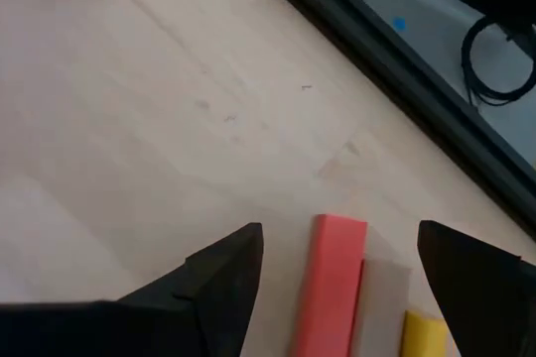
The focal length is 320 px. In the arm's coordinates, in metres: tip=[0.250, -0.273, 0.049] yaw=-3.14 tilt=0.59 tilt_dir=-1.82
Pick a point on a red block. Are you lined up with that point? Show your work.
Red block: pixel (330, 283)
Going straight down, the gripper lands at: (315, 239)
Error right in the picture ≈ 0.007 m
Error up in the picture ≈ -0.020 m
Picture right, in the arm's axes = (cos(yaw), sin(yaw)) = (cos(-3.14), sin(-3.14)) = (-1.000, -0.002)
Picture up, in the arm's axes = (-sin(yaw), cos(yaw)) = (0.002, -1.000)
Move = error right × picture right + error up × picture up = 0.007 × (-1.000, -0.002) + (-0.020) × (0.002, -1.000) = (-0.007, 0.020) m
Target = tip + move = (0.250, -0.273) + (-0.007, 0.020) = (0.243, -0.253) m
Length of the move = √((-0.007)² + 0.020²) = 0.021 m
Lined up (within 0.02 m)? 0.021 ≥ 0.02, so no
